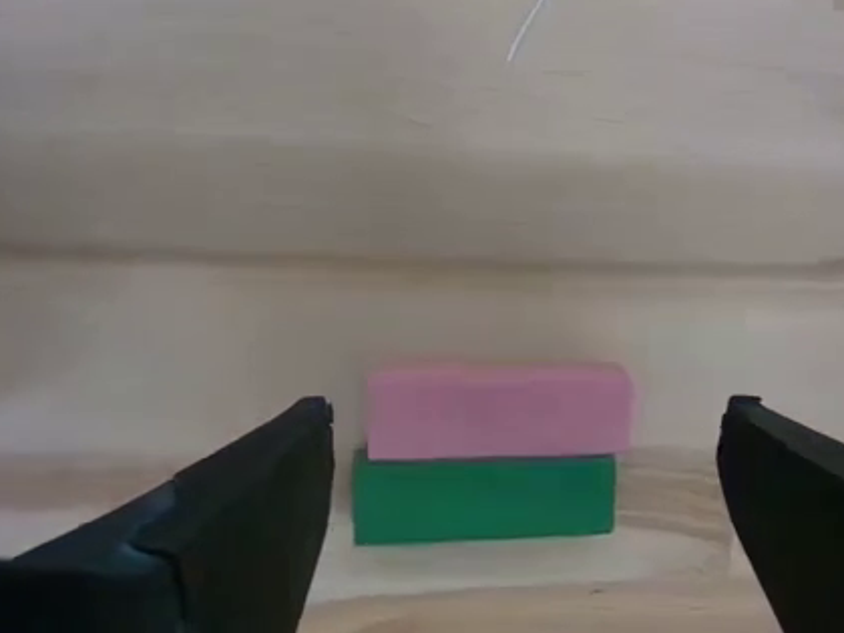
1. Is the green block at (481,501) positioned less than 100 mm from the arm's fingertips? True or false?
True.
2. How much approach distance remains between the fingertips and the pink block at (497,410)? Answer in a sentence.
The gripper's remaining advance to be level with the pink block at (497,410) is 71 mm.
